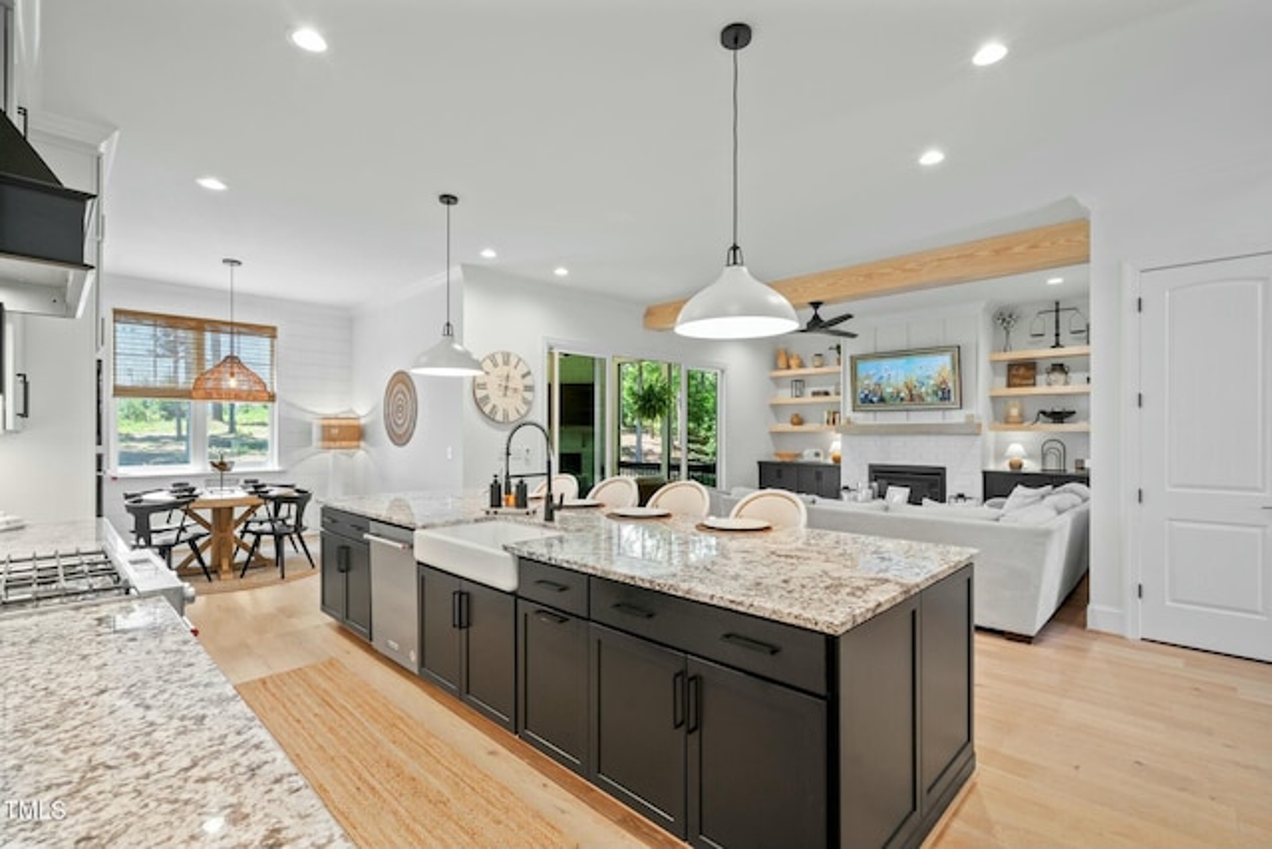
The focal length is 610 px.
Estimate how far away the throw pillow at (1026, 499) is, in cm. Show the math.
Opposite edges: (1004, 502), (1052, 489)
True size ≈ 39.2 cm
Size in the image = √((1052 − 1004)² + (502 − 489)²) = 50 px
Depth = focal length × true size / size in the image = 610 × 39.2 / 50 = 478.2 cm
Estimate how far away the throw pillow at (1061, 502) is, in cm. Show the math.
Opposite edges: (1045, 507), (1082, 490)
True size ≈ 29.7 cm
Size in the image = √((1082 − 1045)² + (507 − 490)²) = 41 px
Depth = focal length × true size / size in the image = 610 × 29.7 / 41 = 441.9 cm
